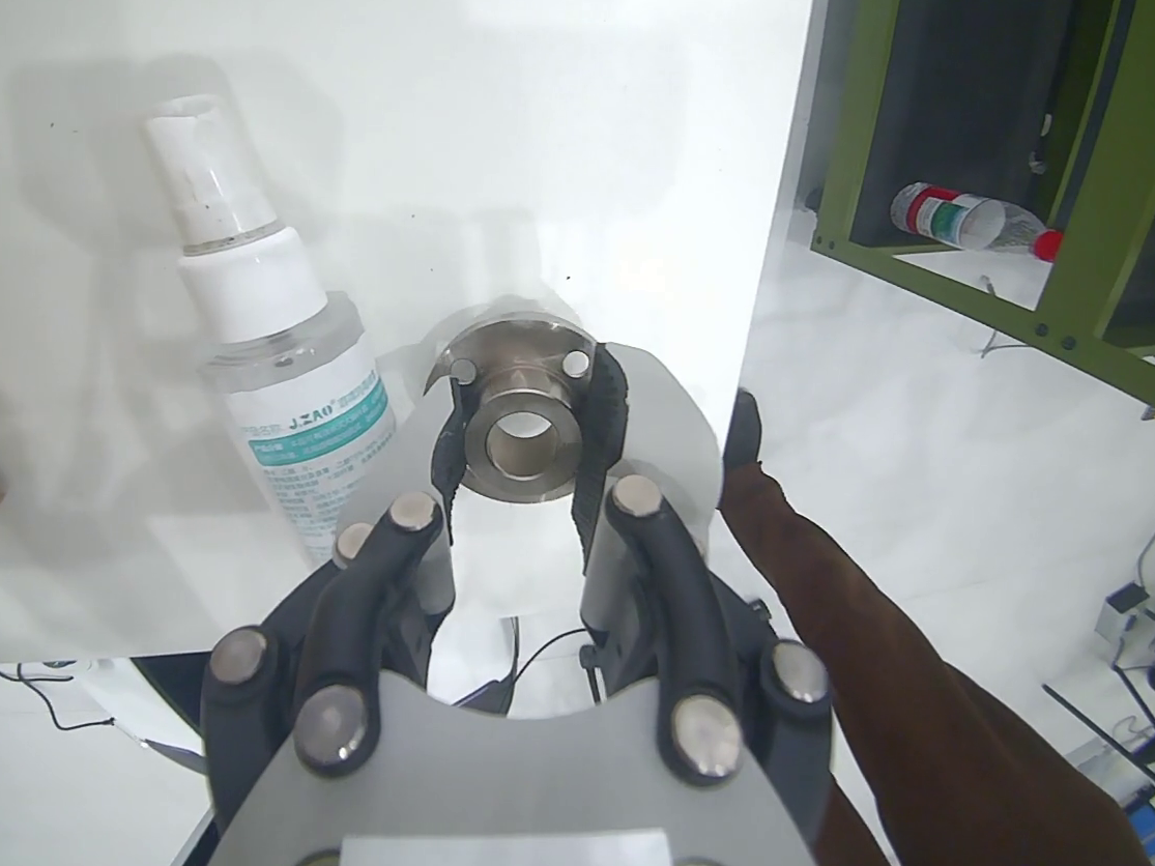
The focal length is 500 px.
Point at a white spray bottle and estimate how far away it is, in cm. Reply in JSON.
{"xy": [286, 347], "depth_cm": 10.8}
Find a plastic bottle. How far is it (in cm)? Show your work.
Position in the image: (961, 219)
Edge pixels: (961, 249), (973, 195)
Size in pixels = √((973 − 961)² + (249 − 195)²) = 55 px
Actual size ≈ 6.7 cm
Distance from the camera = focal length × actual size / size in pixels = 500 × 6.7 / 55 = 60.9 cm
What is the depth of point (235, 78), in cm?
10.6
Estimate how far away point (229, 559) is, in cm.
17.8
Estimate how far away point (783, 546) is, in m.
0.770
